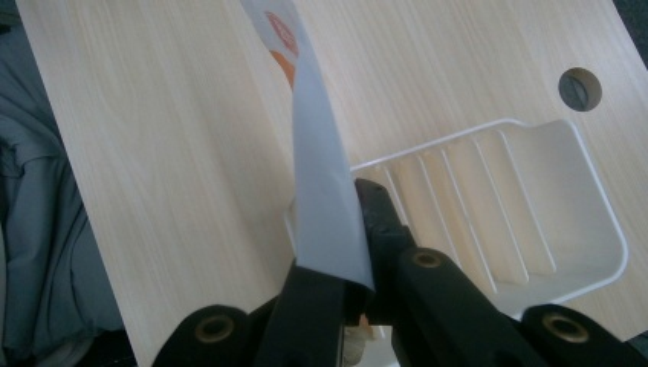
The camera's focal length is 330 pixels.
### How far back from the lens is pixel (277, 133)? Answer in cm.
32.9

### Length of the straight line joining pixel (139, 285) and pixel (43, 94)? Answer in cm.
25.7

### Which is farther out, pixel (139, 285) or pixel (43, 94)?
pixel (43, 94)

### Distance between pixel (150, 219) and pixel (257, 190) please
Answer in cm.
10.3

